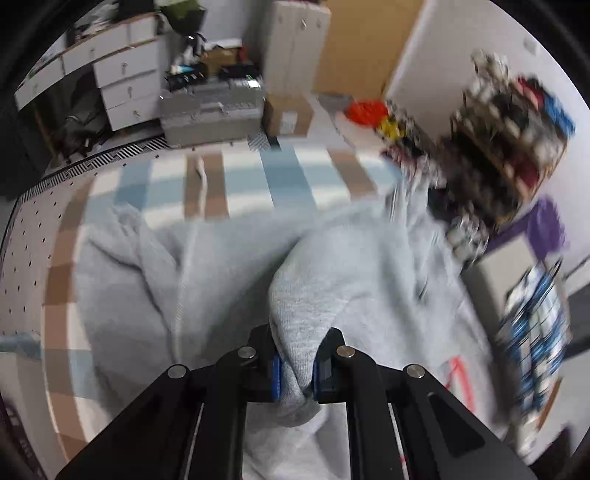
Seen from the camera, of the spot at pixel (448, 132) and the spot at pixel (348, 78) the further one is the spot at pixel (348, 78).
For the spot at pixel (232, 157) versus the spot at pixel (205, 195), closer to the camera is the spot at pixel (205, 195).
Taking depth into account, the spot at pixel (205, 195) and the spot at pixel (232, 157) are 9.0 cm apart.
The range from the camera to the spot at pixel (239, 289) is 20.6 cm.
The depth at the spot at pixel (468, 326) is 27.0 cm.
The range from the camera to the spot at pixel (390, 128) is 118.4 cm.
The segment joining the spot at pixel (390, 128) and the spot at pixel (448, 132) has a length of 43.0 cm.
